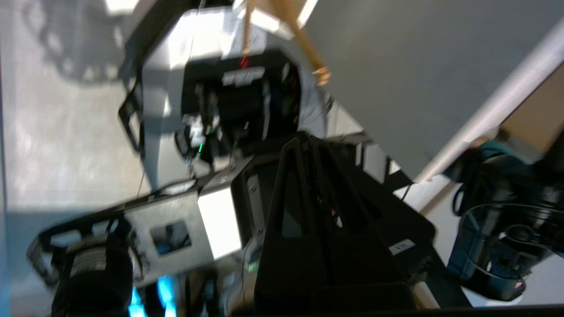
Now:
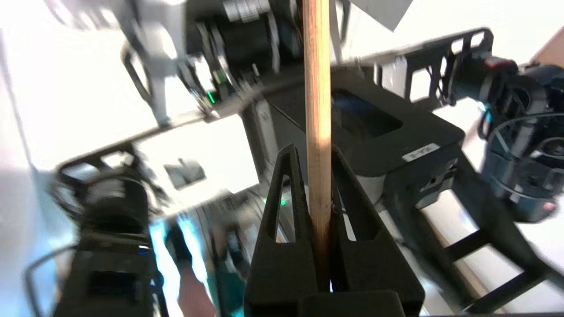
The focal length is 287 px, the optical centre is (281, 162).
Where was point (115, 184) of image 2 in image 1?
[100, 254]
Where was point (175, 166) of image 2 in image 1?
[162, 233]
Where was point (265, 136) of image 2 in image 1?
[253, 206]
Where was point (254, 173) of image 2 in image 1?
[238, 241]
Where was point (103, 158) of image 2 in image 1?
[94, 226]
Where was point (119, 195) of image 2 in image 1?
[102, 267]
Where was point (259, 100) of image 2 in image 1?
[250, 175]
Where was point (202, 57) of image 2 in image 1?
[198, 117]
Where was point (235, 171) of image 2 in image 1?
[221, 238]
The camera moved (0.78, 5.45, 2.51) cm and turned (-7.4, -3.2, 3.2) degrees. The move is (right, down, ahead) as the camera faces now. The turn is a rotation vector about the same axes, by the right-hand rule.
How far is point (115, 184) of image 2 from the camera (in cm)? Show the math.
Match in image 1: (100, 254)
Lens distortion: small
With the camera's turn undone = (100, 254) rotated by (7.4, 3.2, -3.2) degrees = (131, 221)
Disparity in y = 221 − 184 = 37 px
Pixels from centre = 221 − 162 = 59 px
Depth = (focal length × move down − pixels from centre × move ahead) ÷ disparity = (287 × 5.45 − 59 × 2.51) ÷ 37 = (1564.15 − 148.09) ÷ 37 = 1416.06 ÷ 37 = 38.3 cm
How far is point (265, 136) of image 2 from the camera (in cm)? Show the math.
Match in image 1: (253, 206)
Lens distortion: small
With the camera's turn undone = (253, 206) rotated by (7.4, 3.2, -3.2) degrees = (271, 170)
Disparity in y = 170 − 136 = 34 px
Pixels from centre = 170 − 162 = 8 px
Depth = (focal length × move down − pixels from centre × move ahead) ÷ disparity = (287 × 5.45 − 8 × 2.51) ÷ 34 = (1564.15 − 20.08) ÷ 34 = 1544.07 ÷ 34 = 45.4 cm
